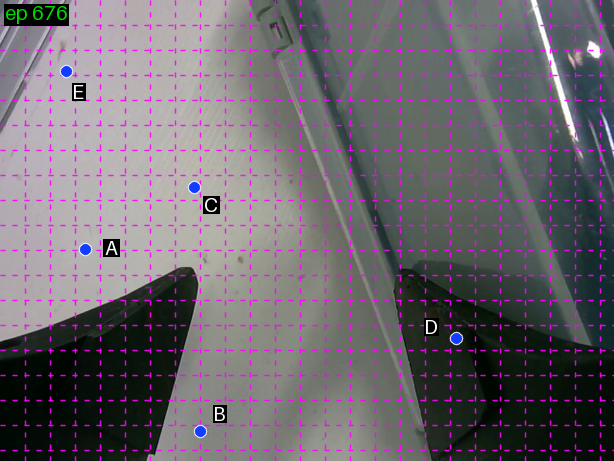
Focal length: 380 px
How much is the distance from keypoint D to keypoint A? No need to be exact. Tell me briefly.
Roughly 0.27 m in a straight line.
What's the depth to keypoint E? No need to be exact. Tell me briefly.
Looks like 0.28 m.
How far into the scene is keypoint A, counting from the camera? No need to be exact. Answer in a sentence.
That's 0.27 m.
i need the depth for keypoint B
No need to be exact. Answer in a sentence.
It's roughly 0.27 m from the lens.
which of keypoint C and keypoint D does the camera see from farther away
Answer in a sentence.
The farther one is keypoint C.
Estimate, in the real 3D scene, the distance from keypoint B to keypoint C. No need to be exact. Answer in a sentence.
It's about 0.18 m.
